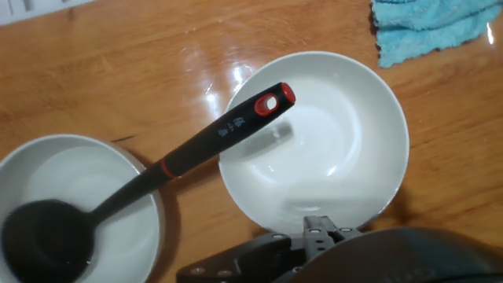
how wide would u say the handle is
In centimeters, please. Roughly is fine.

Probably around 2 centimetres.

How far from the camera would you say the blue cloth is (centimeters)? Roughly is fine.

Close to 40 centimetres.

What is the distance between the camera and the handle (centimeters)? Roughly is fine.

Looks like 27 centimetres.

